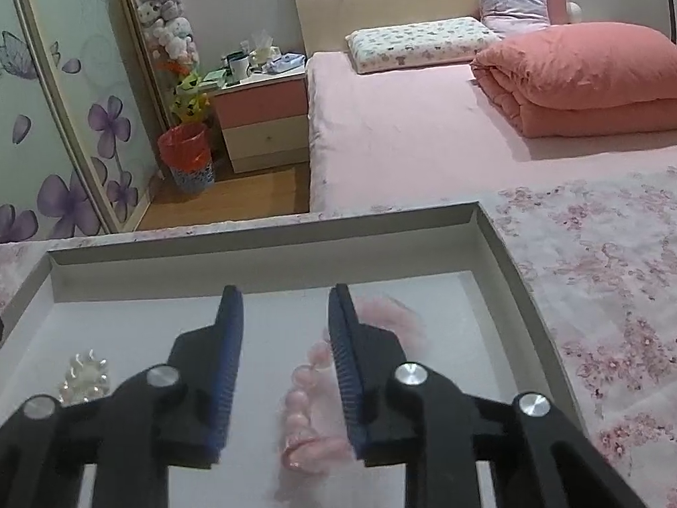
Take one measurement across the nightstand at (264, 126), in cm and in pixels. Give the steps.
True size: about 46.5 cm
Edges: (256, 73), (271, 167)
Apparent size = sqrt((271 - 256)^2 + (167 - 73)^2) = 95 px
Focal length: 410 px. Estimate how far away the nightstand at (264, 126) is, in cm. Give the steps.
Distance = focal length * true size / apparent size = 410 * 46.5 / 95 = 200.7 cm
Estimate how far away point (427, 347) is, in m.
0.199
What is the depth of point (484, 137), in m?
1.020
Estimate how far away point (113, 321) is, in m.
0.263
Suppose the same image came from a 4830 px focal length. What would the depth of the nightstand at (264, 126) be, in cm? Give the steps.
Distance = focal length * true size / apparent size = 4830 * 46.5 / 95 = 2364.2 cm
